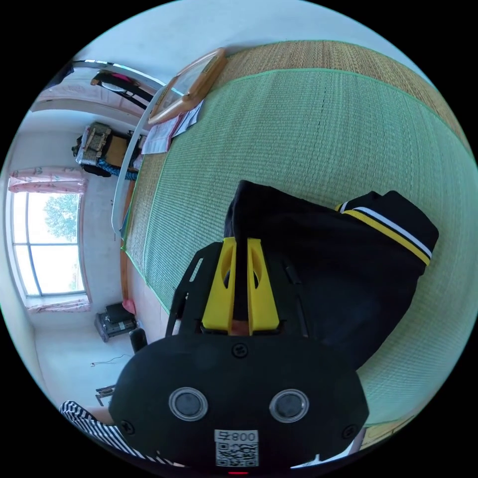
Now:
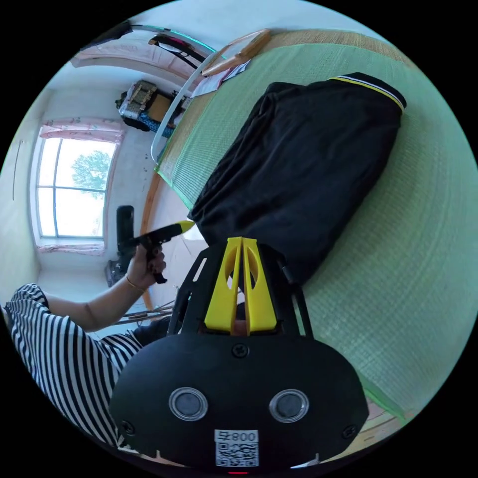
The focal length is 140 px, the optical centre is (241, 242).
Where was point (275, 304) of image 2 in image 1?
on the gripper
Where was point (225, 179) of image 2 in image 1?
hidden
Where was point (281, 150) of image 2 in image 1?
hidden
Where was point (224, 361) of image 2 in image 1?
on the gripper
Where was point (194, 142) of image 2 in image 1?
[155, 230]
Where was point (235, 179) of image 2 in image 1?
hidden
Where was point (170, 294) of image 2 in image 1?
hidden
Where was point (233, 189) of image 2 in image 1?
hidden
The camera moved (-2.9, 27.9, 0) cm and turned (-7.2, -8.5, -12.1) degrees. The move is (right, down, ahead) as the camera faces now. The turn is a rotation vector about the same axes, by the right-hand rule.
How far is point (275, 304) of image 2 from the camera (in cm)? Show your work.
Match in image 1: it moves with the camera, so can't triangulate
Depth by eye ≈ 6.8 cm
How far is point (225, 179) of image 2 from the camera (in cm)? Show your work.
Match in image 1: hidden, so can't triangulate
Depth by eye ≈ 33.9 cm
